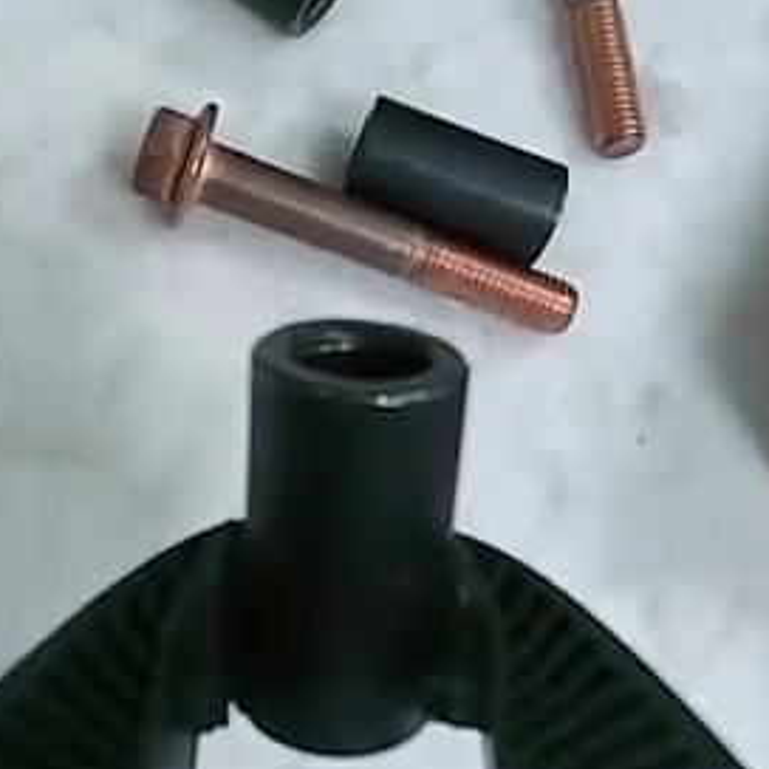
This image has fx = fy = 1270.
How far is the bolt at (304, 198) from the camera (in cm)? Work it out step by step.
True size ≈ 6.7 cm
Opposite edges: (140, 147), (553, 275)
Size in the image = √((553 − 140)² + (275 − 147)²) = 432 px
Depth = focal length × true size / size in the image = 1270 × 6.7 / 432 = 19.7 cm
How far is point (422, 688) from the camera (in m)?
0.122
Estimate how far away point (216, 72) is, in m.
0.213
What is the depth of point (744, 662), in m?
0.195
